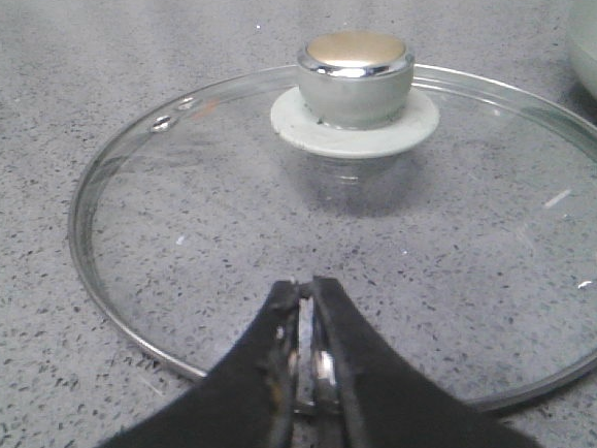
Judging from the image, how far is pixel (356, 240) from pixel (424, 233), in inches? ~1.1 in
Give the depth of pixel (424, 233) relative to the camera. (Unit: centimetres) ~20.7 cm
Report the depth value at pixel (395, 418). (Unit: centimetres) ~6.1 cm
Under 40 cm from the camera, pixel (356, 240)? Yes
